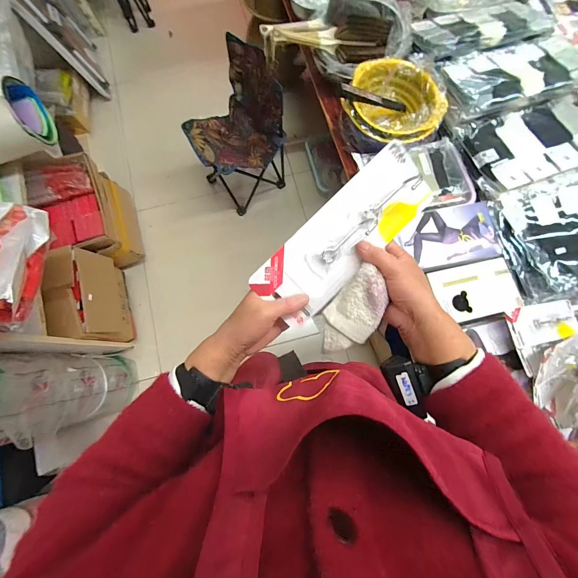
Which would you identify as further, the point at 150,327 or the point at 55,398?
the point at 150,327

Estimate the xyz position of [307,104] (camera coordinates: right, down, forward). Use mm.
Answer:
(91, -924, 1457)

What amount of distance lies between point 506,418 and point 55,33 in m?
2.09

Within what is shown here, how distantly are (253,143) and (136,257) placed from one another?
2.350ft

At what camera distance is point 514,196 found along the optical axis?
0.79 m

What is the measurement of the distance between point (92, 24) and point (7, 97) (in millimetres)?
1427

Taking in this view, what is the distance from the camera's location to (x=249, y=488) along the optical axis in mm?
180

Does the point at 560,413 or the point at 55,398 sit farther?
the point at 55,398

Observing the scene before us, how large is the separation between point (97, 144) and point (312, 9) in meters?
1.22

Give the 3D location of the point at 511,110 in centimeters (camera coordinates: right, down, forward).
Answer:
(65.9, -52.9, 86.5)

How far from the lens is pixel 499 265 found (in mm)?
770

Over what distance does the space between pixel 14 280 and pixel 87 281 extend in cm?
44.1

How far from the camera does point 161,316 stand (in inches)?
53.36

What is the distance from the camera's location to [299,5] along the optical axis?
1042 millimetres

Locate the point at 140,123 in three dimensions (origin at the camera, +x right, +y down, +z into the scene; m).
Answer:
(-0.801, -0.890, 1.570)

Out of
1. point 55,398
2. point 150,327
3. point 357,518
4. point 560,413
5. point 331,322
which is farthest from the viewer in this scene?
point 150,327

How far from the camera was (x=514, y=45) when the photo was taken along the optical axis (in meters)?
0.91

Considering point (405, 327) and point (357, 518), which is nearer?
point (357, 518)

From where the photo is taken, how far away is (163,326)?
135.7cm

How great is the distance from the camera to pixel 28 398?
0.76 meters

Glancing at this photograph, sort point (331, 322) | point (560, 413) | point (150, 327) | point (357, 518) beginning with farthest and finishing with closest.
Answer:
point (150, 327) > point (560, 413) > point (331, 322) > point (357, 518)

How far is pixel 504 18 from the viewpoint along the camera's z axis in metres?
0.95

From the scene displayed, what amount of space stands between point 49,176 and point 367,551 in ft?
4.91
